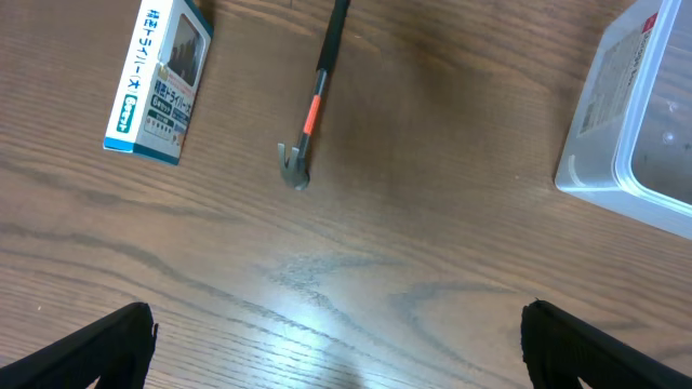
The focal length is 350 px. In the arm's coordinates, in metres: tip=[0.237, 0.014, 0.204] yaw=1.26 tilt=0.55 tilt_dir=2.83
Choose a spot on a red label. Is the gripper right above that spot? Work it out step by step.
Red label: at (650, 23)
Going straight down, the gripper lands at: (346, 256)
Gap right in the picture ≈ 0.201 m
Gap up in the picture ≈ 0.162 m
Picture right, in the arm's axes = (cos(yaw), sin(yaw)) = (cos(1.26), sin(1.26)) = (0.306, 0.952)
Picture up, in the arm's axes = (-sin(yaw), cos(yaw)) = (-0.952, 0.306)
Move = gap right × picture right + gap up × picture up = 0.201 × (0.306, 0.952) + 0.162 × (-0.952, 0.306) = (-0.093, 0.241) m
New position = tip + move = (0.237, 0.014) + (-0.093, 0.241) = (0.144, 0.255) m
Length of the move = √((-0.093)² + 0.241²) = 0.258 m
Lined up (within 0.02 m)? 0.258 ≥ 0.02, so no
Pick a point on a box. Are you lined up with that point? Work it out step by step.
Box: at (171, 36)
Going straight down, the gripper lands at: (346, 256)
Gap right in the picture ≈ -0.132 m
Gap up in the picture ≈ 0.166 m
Picture right, in the arm's axes = (cos(yaw), sin(yaw)) = (cos(1.26), sin(1.26)) = (0.306, 0.952)
Picture up, in the arm's axes = (-sin(yaw), cos(yaw)) = (-0.952, 0.306)
Move = gap right × picture right + gap up × picture up = -0.132 × (0.306, 0.952) + 0.166 × (-0.952, 0.306) = (-0.198, -0.075) m
New position = tip + move = (0.237, 0.014) + (-0.198, -0.075) = (0.039, -0.061) m
Length of the move = √((-0.198)² + (-0.075)²) = 0.212 m
Lined up (within 0.02 m)? 0.212 ≥ 0.02, so no
